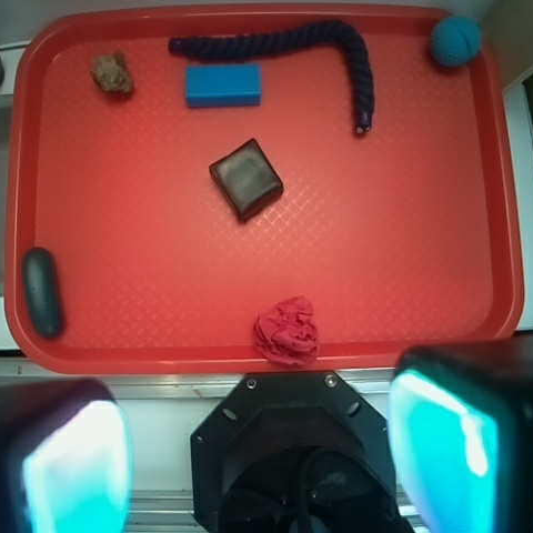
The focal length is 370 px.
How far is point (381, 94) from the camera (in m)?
0.299
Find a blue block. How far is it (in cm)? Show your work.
Location: (221, 84)
Edges: (185, 87), (262, 84)
Span in the image = √((262 − 185)² + (87 − 84)²) = 77 px
True span ≈ 6.0 cm
Distance from the camera = focal length × true span / span in the image = 370 × 6.0 / 77 = 28.8 cm
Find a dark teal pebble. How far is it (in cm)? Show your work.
Location: (41, 290)
Edges: (34, 249), (49, 338)
Span in the image = √((49 − 34)² + (338 − 249)²) = 90 px
True span ≈ 6.7 cm
Distance from the camera = focal length × true span / span in the image = 370 × 6.7 / 90 = 27.5 cm
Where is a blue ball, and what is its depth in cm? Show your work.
Location: (455, 40)
Edges: (431, 41), (480, 41)
Span in the image = 480 − 431 = 49 px
True span ≈ 3.8 cm
Distance from the camera = focal length × true span / span in the image = 370 × 3.8 / 49 = 28.7 cm
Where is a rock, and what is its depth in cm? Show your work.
Location: (112, 72)
Edges: (104, 56), (118, 94)
Span in the image = √((118 − 104)² + (94 − 56)²) = 40 px
True span ≈ 3.0 cm
Distance from the camera = focal length × true span / span in the image = 370 × 3.0 / 40 = 27.8 cm
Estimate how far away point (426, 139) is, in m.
0.297
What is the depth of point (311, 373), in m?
0.267
